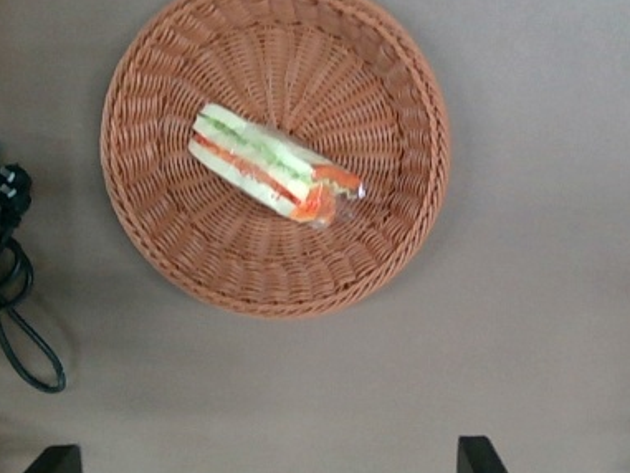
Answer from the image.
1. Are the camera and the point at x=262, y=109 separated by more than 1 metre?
no
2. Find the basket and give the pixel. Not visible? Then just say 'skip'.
x=166, y=224
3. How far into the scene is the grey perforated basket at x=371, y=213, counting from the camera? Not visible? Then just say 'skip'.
skip
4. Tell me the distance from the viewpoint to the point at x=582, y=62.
0.56 metres
